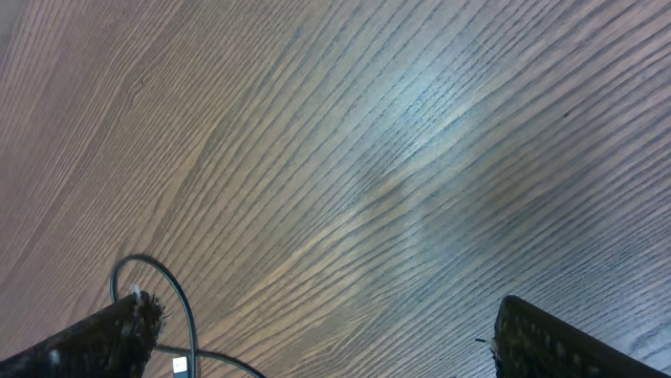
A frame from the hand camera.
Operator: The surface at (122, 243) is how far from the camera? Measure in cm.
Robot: 34.1 centimetres
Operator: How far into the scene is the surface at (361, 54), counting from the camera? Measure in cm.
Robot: 23.4 centimetres
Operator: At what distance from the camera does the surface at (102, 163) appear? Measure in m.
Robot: 0.338 metres
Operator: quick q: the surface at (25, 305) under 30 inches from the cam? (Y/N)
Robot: Y
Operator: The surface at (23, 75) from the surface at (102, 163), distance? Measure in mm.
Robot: 145 millimetres
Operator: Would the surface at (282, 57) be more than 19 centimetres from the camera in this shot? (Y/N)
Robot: Y
